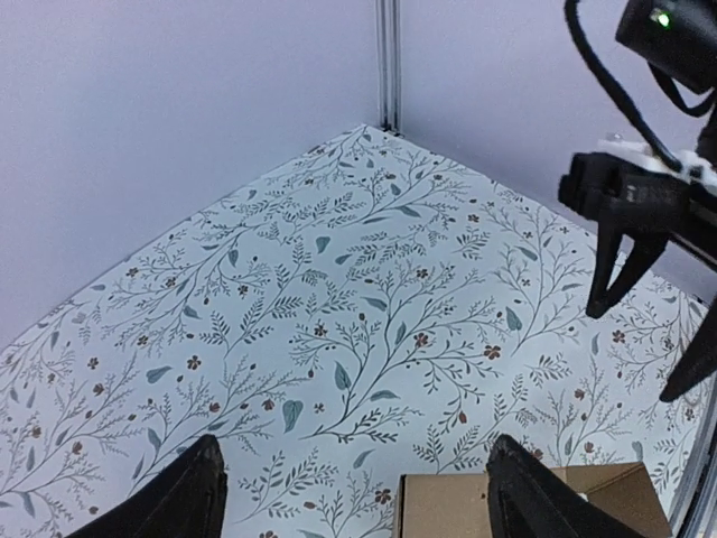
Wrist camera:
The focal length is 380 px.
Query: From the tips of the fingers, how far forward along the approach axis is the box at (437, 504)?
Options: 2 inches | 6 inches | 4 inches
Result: 2 inches
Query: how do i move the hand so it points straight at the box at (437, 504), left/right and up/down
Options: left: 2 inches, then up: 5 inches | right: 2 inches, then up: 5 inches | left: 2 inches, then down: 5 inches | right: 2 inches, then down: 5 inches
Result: right: 2 inches, then down: 5 inches
